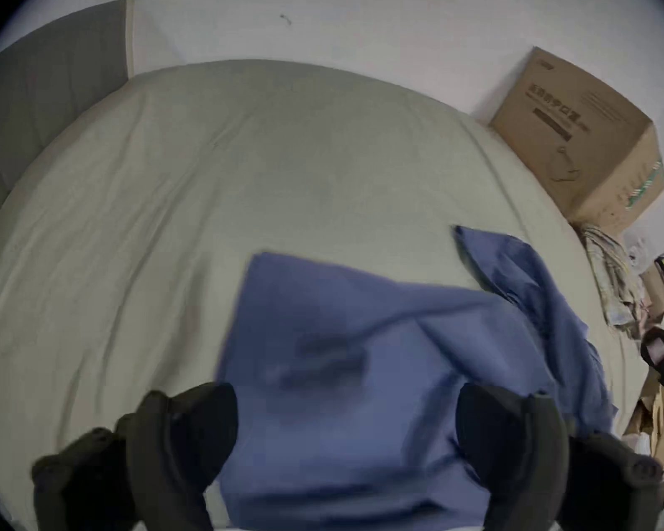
Operator: How long would a straight line from the surface at x=346, y=141 to the surface at x=548, y=341 be?
A) 35.6 cm
B) 22.2 cm
Robot: A
Operator: Is the camera more than 24 cm away from the surface at x=346, y=141?
A) No
B) Yes
Robot: B
Operator: Depth estimate for the surface at x=462, y=373, please.
A) 54.6 cm
B) 23.4 cm
C) 35.8 cm
D) 15.3 cm
Robot: D
Operator: Is the surface at x=548, y=341 nearer the camera than the surface at x=265, y=460, or is it the reverse?
A) the surface at x=265, y=460
B) the surface at x=548, y=341
Robot: A
Operator: Quick one: depth of the surface at x=403, y=93?
A) 149.1 cm
B) 94.8 cm
C) 60.3 cm
Robot: C
Operator: What depth does the camera see the surface at x=447, y=441 at?
A) 11.8 cm
B) 6.1 cm
Robot: A
Operator: The surface at x=447, y=441 is how far from the surface at x=444, y=239?
A) 3.0 cm
B) 5.6 cm
C) 10.4 cm
D) 19.5 cm
Robot: D
